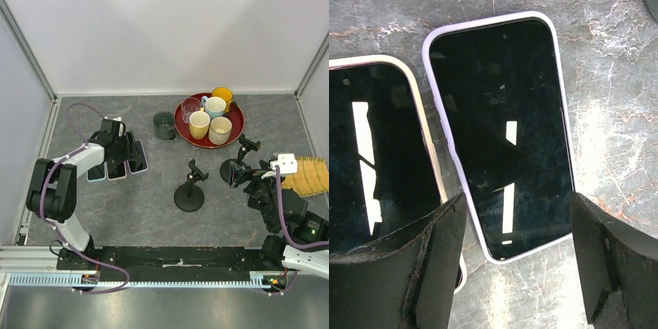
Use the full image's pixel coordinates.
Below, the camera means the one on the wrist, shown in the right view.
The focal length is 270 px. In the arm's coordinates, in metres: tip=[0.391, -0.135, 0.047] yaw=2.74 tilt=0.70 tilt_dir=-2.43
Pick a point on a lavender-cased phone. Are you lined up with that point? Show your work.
Lavender-cased phone: at (504, 131)
Spot straight below the gripper: (506, 186)
Error right in the image: about -0.001 m
Error up in the image: about 0.035 m
Image right, in the arm's axes = (cos(yaw), sin(yaw)) = (cos(2.74), sin(2.74)) = (-0.920, 0.391)
Image up, in the arm's axes = (-sin(yaw), cos(yaw)) = (-0.391, -0.920)
Move = error right * image right + error up * image up = -0.001 * (-0.920, 0.391) + 0.035 * (-0.391, -0.920) = (-0.013, -0.033) m
Target = tip + move = (0.391, -0.135) + (-0.013, -0.033) = (0.378, -0.168) m
Distance to move = sqrt((-0.013)^2 + (-0.033)^2) = 0.035 m
Lined up (within 0.02 m)? 0.035 >= 0.02, so no
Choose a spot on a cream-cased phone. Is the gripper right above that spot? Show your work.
Cream-cased phone: at (367, 158)
Spot straight below the gripper: (506, 186)
Error right in the image: about -0.075 m
Error up in the image: about 0.026 m
Image right, in the arm's axes = (cos(yaw), sin(yaw)) = (cos(2.74), sin(2.74)) = (-0.920, 0.391)
Image up, in the arm's axes = (-sin(yaw), cos(yaw)) = (-0.391, -0.920)
Move = error right * image right + error up * image up = -0.075 * (-0.920, 0.391) + 0.026 * (-0.391, -0.920) = (0.059, -0.053) m
Target = tip + move = (0.391, -0.135) + (0.059, -0.053) = (0.450, -0.188) m
Distance to move = sqrt(0.059^2 + (-0.053)^2) = 0.079 m
Lined up (within 0.02 m)? 0.079 >= 0.02, so no
